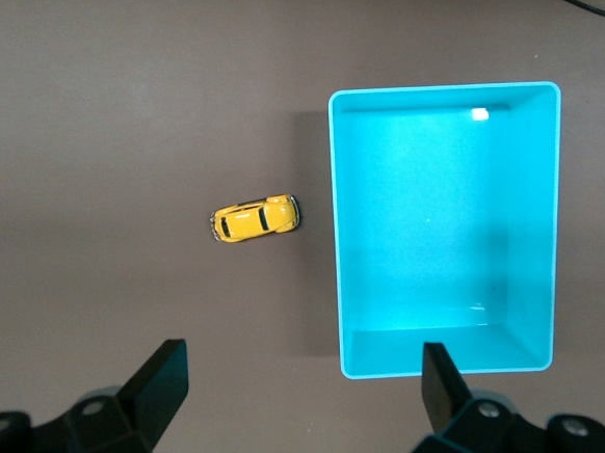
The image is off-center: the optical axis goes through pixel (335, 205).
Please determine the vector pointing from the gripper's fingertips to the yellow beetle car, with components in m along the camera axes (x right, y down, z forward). (-0.097, -0.042, 0.333)
